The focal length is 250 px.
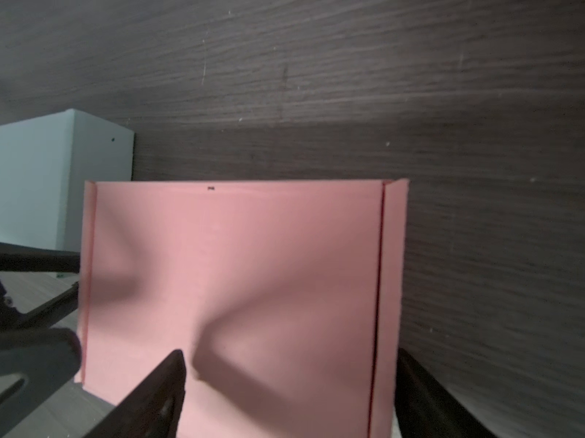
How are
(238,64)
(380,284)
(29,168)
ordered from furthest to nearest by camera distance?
(29,168) > (238,64) > (380,284)

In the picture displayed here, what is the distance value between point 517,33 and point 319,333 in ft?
0.426

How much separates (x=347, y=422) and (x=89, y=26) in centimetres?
34.4

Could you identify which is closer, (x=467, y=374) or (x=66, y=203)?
(x=467, y=374)

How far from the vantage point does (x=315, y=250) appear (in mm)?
81

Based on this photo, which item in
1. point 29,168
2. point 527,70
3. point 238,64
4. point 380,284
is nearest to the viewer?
point 380,284

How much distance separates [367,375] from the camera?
74 mm

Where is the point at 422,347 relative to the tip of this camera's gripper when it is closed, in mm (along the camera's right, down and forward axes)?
(58, 0, 12)

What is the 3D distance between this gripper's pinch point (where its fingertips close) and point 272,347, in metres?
0.013

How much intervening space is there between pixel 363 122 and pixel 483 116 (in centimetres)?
4.7

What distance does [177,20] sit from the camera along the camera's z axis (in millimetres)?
177

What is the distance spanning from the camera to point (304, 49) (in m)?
0.134

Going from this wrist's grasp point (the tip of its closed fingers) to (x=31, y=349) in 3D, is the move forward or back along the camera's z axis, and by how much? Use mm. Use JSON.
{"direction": "back", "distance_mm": 17}

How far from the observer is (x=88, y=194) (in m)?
0.125

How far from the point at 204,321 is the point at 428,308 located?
9.3 centimetres

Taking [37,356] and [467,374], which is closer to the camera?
[37,356]

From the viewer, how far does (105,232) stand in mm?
122

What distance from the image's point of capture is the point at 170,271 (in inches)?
4.14

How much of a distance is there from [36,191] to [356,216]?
0.727 ft

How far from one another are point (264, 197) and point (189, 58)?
141mm

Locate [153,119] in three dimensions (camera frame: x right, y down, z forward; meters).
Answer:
(-0.104, -0.070, 0.183)

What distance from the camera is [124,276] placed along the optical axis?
116 millimetres

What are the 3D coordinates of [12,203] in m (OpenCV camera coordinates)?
(-0.218, -0.012, 0.186)

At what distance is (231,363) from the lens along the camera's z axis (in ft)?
0.301

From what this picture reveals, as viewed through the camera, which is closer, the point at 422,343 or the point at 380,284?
the point at 380,284

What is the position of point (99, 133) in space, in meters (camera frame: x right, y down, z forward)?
(-0.133, -0.056, 0.168)

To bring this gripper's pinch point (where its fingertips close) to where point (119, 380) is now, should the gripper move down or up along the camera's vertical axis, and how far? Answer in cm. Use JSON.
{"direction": "down", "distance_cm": 2.1}
